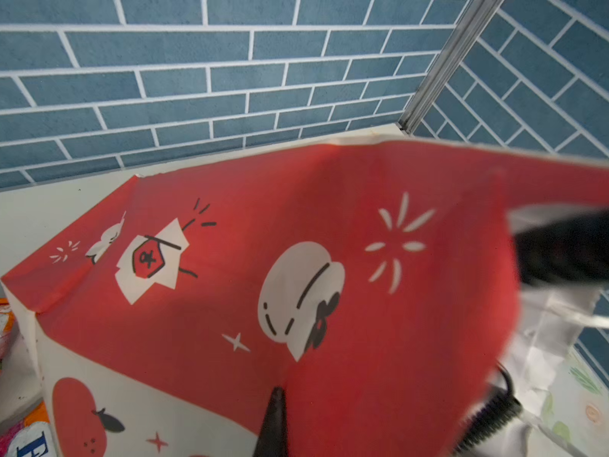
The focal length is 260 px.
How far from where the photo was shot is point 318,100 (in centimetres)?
51.6

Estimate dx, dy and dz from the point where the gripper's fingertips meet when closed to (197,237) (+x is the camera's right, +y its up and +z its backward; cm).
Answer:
(-4.6, 5.4, -3.7)

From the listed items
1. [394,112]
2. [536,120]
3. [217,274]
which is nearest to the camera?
[217,274]

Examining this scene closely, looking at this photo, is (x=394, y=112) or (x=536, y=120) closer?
(x=536, y=120)

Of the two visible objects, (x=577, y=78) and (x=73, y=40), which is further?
(x=577, y=78)

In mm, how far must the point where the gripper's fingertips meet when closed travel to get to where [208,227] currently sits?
80

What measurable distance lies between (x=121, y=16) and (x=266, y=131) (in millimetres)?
263

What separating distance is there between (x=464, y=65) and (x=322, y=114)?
29.9 centimetres

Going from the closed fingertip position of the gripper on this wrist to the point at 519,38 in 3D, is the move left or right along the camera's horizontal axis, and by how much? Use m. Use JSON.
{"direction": "right", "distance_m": 0.368}

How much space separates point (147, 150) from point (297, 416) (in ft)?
1.541

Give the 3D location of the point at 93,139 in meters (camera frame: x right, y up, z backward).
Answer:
(-0.313, 0.124, -0.365)

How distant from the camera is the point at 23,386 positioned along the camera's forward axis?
23.2 cm

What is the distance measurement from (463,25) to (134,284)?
67.5 centimetres

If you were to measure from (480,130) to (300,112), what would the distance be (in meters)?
0.372

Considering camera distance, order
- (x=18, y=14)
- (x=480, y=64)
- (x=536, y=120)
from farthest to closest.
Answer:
1. (x=480, y=64)
2. (x=536, y=120)
3. (x=18, y=14)

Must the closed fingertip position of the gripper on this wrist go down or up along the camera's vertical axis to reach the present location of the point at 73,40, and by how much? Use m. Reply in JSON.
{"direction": "up", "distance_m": 0.252}

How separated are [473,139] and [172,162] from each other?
0.601m

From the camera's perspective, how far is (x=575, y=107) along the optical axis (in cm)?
45.0

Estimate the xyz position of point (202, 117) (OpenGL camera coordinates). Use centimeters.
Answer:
(-17.1, 17.0, -42.3)

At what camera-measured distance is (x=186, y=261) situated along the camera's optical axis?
122 millimetres

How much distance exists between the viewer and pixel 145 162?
0.434 m

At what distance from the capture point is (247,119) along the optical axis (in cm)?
47.0

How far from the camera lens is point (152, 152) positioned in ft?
1.404

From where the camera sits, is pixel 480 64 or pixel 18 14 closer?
pixel 18 14

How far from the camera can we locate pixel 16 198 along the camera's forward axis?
33.0 centimetres

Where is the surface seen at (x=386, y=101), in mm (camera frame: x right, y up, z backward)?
(181, 264, -614)

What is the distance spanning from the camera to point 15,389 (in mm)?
229
